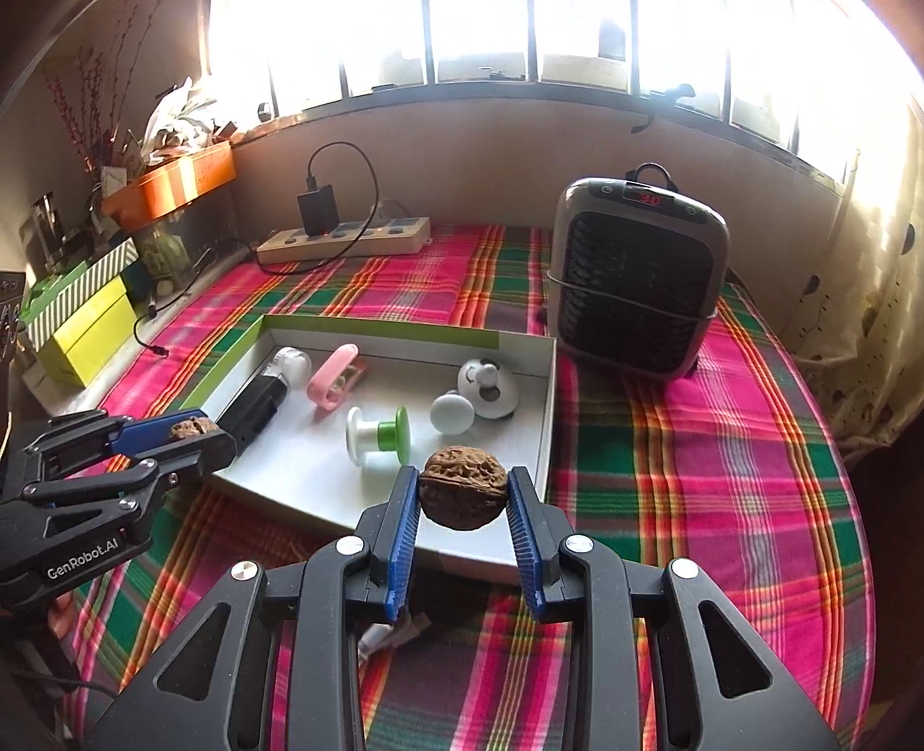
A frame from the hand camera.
[request] Where is the boxy grilled heater located with respect to the camera? Answer as x, y, z in inches, with axes x right, y down, z forward.
[reply] 4.2, -3.0, 7.1
[request] Camera-frame coordinates of the pink clip (x right, y down, z forward), in inches?
[reply] -3.2, -0.2, 8.8
